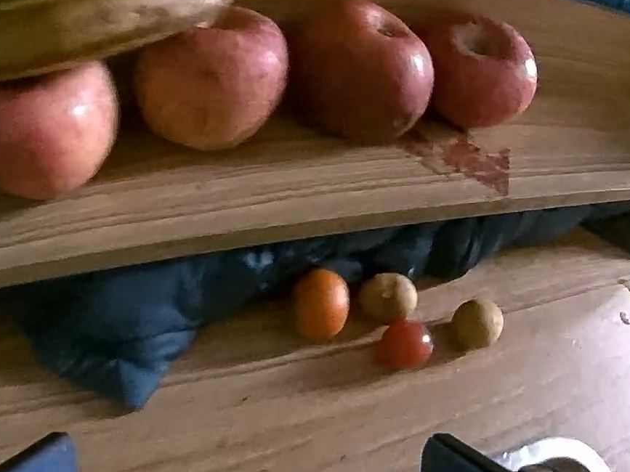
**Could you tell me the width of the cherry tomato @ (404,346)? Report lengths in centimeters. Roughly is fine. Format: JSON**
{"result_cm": 3}

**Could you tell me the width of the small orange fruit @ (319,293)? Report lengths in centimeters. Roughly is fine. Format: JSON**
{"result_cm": 3}

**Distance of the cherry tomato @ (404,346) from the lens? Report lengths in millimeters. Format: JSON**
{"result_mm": 249}

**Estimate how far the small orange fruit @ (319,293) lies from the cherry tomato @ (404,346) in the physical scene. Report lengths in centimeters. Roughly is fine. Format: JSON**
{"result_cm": 5}

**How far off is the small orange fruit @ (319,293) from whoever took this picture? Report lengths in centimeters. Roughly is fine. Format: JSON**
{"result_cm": 25}

